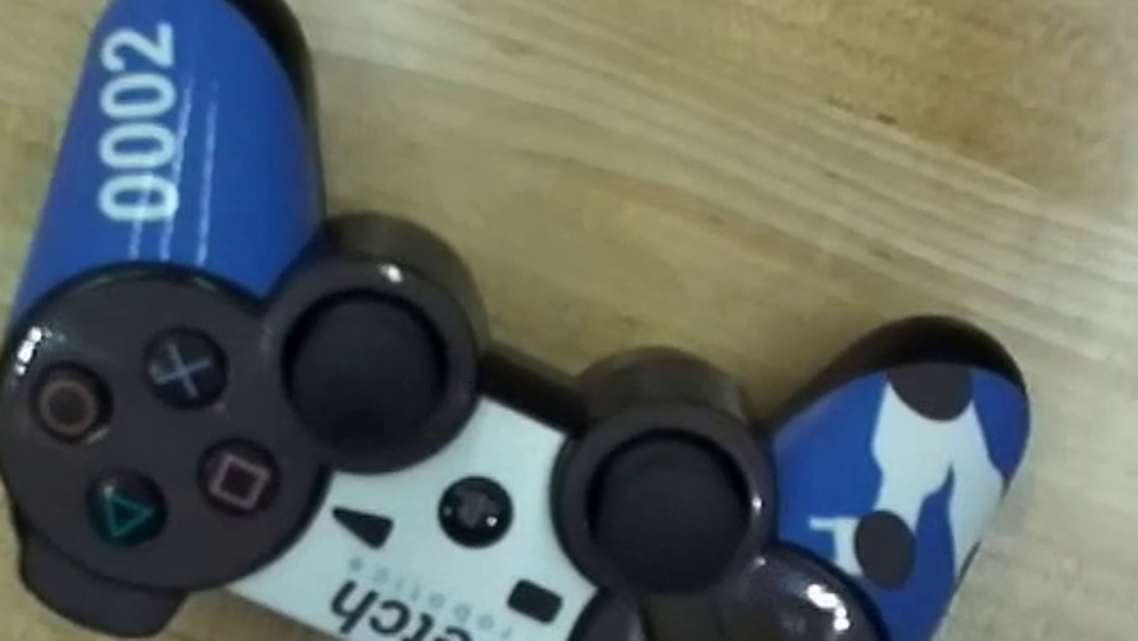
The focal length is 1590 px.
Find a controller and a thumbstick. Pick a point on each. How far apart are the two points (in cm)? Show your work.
Controller: pixel (282, 440), depth ≈ 22.2 cm
Thumbstick: pixel (665, 512), depth ≈ 21.9 cm
Offset in the image plane ≈ 5.4 cm
Depth offset = 22.2 - 21.9 = 0.3 cm
Distance = √(offset in the image plane² + depth offset²) = √(5.4² + 0.3²) = 5.4 cm
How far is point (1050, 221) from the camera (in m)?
0.26
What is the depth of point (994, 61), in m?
0.25
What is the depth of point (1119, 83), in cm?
25.3
